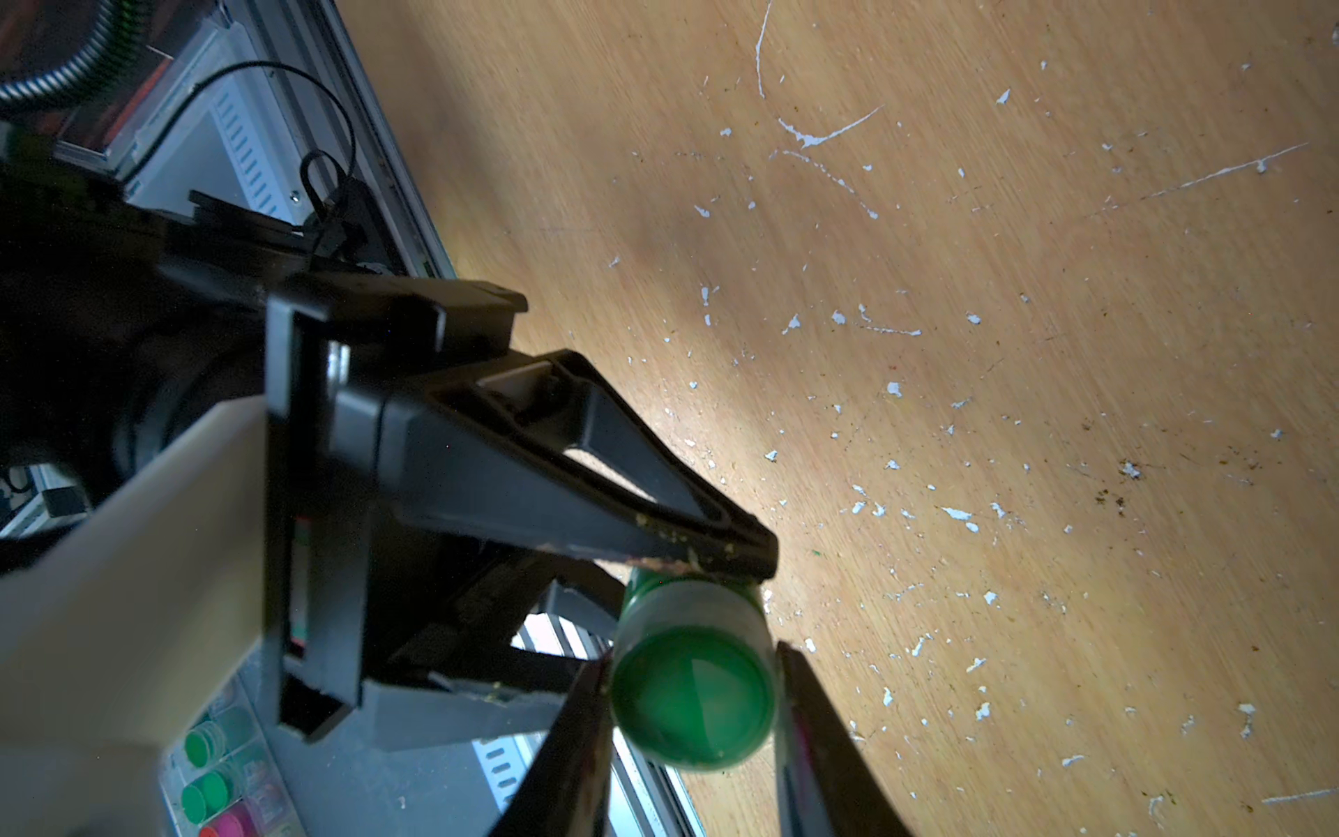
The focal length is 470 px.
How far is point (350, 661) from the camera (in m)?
0.10
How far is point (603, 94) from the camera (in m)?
0.31
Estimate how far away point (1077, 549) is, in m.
0.24
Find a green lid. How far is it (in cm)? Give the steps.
Position in the image: (690, 690)
Opposite edges: (611, 698), (775, 698)
Span in the image = 775 − 611 = 164 px
Real span ≈ 2.9 cm
Depth = focal length × real span / span in the image = 470 × 2.9 / 164 = 8.3 cm
